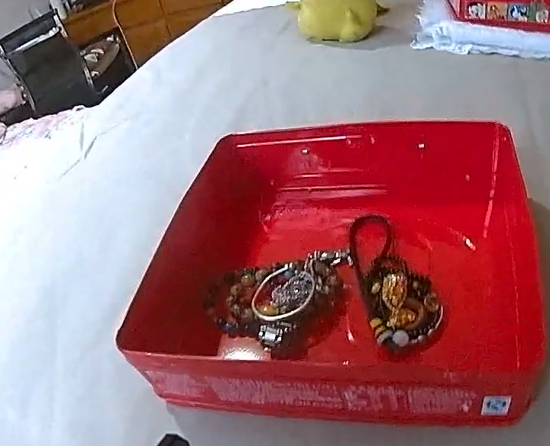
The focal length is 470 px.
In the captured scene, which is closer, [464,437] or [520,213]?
[464,437]

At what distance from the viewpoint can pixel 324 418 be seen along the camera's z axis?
0.26m

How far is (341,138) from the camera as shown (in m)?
0.40

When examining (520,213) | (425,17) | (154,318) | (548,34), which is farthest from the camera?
(425,17)

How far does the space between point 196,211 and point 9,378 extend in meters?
0.23

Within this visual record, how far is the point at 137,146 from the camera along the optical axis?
0.61 metres

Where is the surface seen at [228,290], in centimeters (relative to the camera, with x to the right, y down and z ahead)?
(-3.8, 5.2, 36.9)

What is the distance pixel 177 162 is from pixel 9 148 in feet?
5.49

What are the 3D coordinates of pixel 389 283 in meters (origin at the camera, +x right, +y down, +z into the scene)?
(0.075, 0.040, 0.302)

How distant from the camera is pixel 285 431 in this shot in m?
0.27

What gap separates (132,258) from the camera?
43.1 cm

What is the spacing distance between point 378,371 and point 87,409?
0.23 metres

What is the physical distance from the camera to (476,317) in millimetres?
291

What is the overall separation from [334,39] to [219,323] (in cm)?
54.4

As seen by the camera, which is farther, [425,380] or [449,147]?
[449,147]

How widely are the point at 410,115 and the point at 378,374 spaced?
1.185ft

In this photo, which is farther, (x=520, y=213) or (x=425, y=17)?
(x=425, y=17)

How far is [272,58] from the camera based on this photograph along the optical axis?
2.382 ft

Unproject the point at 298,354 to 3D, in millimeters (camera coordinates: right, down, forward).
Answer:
(14, 88, 307)

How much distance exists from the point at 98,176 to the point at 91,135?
0.15 meters

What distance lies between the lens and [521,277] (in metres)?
0.28

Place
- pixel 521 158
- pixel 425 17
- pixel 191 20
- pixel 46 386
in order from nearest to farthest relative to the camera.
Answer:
pixel 46 386
pixel 521 158
pixel 425 17
pixel 191 20

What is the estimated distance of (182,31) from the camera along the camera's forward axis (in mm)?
2394
